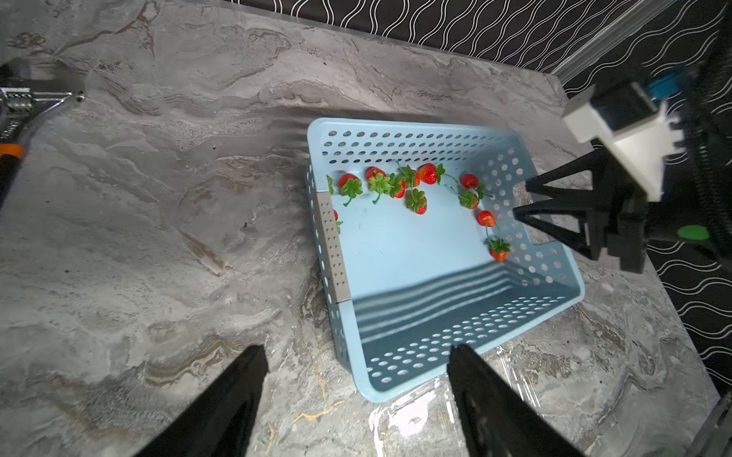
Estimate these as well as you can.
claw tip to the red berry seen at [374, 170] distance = 246 mm.
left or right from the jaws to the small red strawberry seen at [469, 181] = Right.
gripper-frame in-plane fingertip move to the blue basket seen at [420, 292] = Right: 71 mm and down: 125 mm.
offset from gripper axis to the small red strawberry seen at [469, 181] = Right: 163 mm and down: 42 mm.
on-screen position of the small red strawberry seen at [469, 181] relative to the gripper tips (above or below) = Above.
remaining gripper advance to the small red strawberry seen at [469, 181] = 304 mm.
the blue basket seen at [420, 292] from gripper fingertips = 225 mm.
